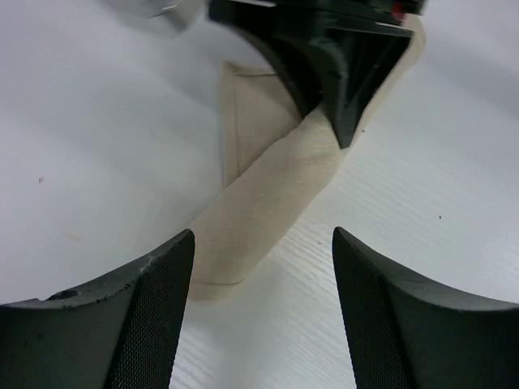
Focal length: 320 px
Prompt: Measure the sideways offset of the cloth located at (281, 158) from the jaws. [millimeters]
Response: Right: 13 mm.

Prompt: How far forward, along the gripper's axis, is the cloth located at (281, 158) from the tips of the jaws?
A. 144 mm
B. 68 mm
C. 32 mm
D. 306 mm
Response: B. 68 mm

